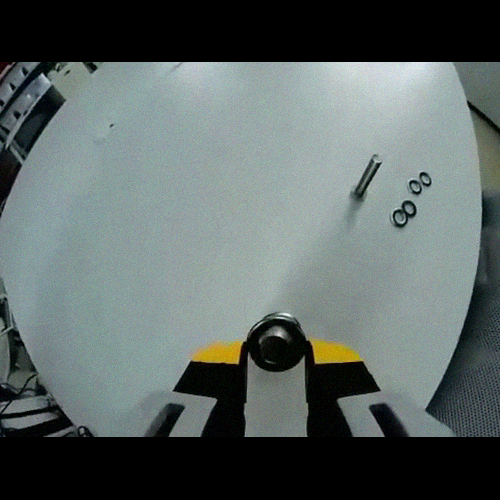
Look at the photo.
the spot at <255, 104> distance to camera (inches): 9.8
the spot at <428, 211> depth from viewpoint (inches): 7.1
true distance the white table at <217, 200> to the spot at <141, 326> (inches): 6.2
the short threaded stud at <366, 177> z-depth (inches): 6.5
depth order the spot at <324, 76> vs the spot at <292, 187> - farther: spot at <324, 76>
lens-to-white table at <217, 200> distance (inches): 8.7
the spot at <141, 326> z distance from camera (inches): 8.0
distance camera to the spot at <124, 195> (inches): 9.7
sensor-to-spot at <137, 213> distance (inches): 9.3
